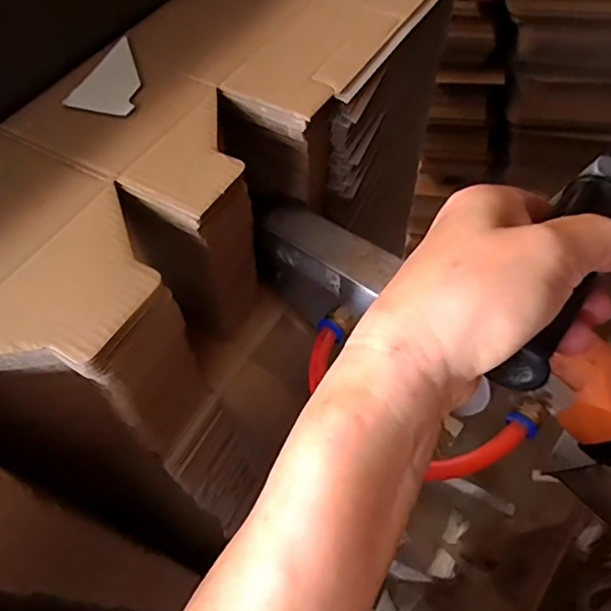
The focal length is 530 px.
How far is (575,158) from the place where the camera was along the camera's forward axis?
100.8 centimetres

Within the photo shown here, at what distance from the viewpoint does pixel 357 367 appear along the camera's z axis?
0.18 metres

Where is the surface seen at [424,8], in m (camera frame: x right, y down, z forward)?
(0.078, -0.194, 0.346)

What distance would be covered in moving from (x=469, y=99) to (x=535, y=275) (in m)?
0.86

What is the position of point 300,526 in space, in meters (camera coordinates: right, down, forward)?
(-0.002, 0.074, 0.176)

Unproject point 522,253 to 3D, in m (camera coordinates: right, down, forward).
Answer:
(0.073, -0.017, 0.177)

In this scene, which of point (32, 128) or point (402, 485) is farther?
point (32, 128)

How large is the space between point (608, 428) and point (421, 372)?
0.19m

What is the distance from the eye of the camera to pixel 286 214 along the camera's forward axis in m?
0.33

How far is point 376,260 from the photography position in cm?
30.1

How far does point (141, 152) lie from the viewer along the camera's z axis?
0.27m

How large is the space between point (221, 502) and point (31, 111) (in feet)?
1.00

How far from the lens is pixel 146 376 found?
0.25m

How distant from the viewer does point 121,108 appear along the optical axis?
286 millimetres

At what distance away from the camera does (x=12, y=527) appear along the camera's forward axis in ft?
0.72

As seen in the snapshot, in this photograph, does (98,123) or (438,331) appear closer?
(438,331)

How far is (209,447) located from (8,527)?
14.7cm

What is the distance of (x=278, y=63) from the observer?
0.31m

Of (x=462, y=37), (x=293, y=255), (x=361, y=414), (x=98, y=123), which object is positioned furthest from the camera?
(x=462, y=37)

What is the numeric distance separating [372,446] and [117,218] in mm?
157

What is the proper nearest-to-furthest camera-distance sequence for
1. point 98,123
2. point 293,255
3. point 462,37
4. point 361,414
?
point 361,414 < point 98,123 < point 293,255 < point 462,37

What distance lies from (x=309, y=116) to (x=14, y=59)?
0.16 metres

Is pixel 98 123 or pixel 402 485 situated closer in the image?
pixel 402 485
